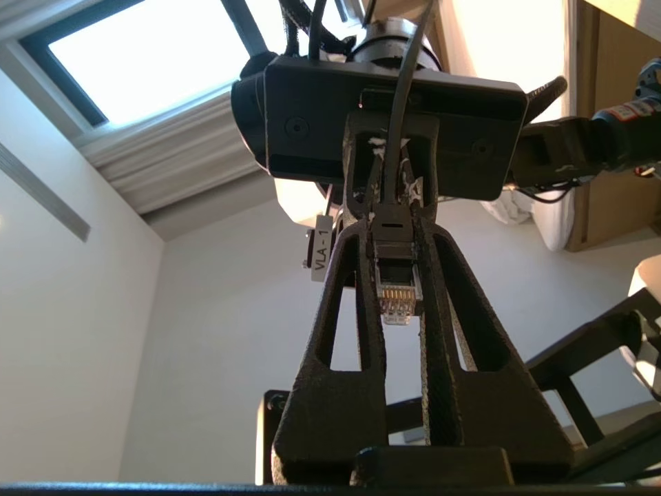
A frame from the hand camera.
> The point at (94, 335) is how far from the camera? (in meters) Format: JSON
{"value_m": 2.303}
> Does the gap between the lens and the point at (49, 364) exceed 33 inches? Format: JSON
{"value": true}
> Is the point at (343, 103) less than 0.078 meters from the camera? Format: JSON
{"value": false}
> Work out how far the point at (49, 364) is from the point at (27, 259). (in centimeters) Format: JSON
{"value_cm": 48.4}
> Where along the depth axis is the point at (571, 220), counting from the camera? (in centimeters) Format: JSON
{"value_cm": 171.6}
